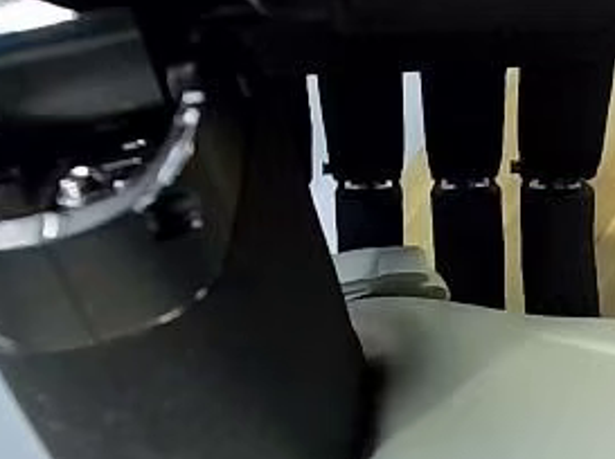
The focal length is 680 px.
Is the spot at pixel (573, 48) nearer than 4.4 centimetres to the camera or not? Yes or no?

no

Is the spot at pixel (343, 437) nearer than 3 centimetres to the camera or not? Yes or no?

no

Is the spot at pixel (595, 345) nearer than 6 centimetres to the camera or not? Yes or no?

no

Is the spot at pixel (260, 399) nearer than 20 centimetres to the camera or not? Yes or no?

yes

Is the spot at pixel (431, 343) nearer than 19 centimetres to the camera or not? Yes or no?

yes

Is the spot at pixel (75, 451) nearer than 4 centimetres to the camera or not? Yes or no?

no

